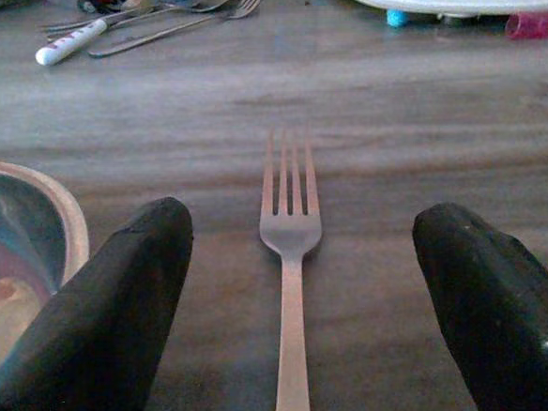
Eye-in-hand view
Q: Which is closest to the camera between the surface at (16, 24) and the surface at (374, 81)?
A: The surface at (374, 81).
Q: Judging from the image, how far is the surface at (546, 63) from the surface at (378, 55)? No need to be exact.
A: 106 millimetres.
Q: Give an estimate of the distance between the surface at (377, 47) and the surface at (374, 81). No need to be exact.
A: 57 millimetres.
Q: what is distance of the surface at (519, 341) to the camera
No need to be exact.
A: 62 millimetres.
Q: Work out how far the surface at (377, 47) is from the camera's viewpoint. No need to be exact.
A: 269 millimetres.
